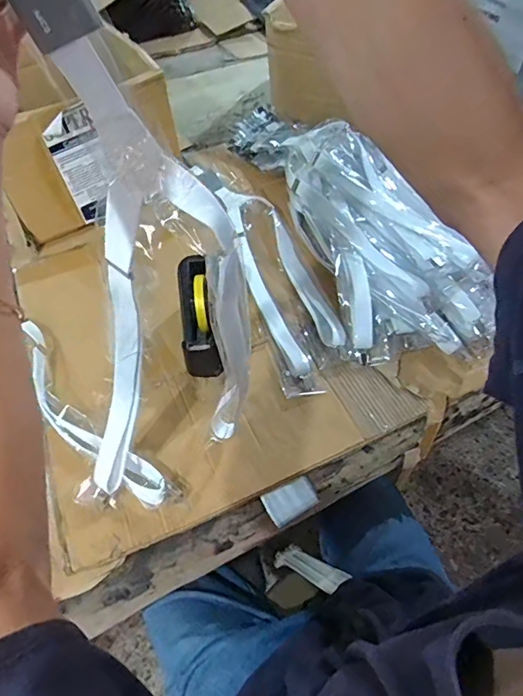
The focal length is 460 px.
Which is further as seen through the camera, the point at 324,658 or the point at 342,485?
the point at 342,485

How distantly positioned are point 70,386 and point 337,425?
41.4 cm

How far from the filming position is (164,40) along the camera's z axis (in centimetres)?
158.0

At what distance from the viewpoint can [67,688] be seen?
187 mm

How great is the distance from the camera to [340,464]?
633 mm

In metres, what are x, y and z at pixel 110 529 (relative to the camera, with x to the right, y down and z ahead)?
(-0.188, 0.226, 0.575)

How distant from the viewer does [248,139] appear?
1033 millimetres

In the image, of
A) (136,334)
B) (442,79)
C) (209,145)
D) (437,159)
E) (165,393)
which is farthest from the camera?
(209,145)

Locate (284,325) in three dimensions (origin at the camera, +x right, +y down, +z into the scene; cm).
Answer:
(3.7, -3.7, 75.3)

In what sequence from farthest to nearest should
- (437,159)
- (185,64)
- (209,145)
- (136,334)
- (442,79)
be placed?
(185,64), (209,145), (136,334), (437,159), (442,79)

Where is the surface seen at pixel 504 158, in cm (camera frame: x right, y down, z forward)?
(12.9, -10.1, 24.5)

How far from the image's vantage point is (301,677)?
0.509 meters

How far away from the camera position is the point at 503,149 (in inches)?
9.61

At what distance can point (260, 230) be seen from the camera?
2.862ft

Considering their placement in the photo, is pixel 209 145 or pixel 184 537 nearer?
pixel 184 537

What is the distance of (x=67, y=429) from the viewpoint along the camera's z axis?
0.633m

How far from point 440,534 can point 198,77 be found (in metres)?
1.455

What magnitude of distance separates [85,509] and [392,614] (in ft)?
1.322

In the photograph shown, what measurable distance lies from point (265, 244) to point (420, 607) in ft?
2.027

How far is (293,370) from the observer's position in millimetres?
701

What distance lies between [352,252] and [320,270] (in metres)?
0.089

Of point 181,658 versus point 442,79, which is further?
point 181,658

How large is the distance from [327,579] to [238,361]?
0.383m
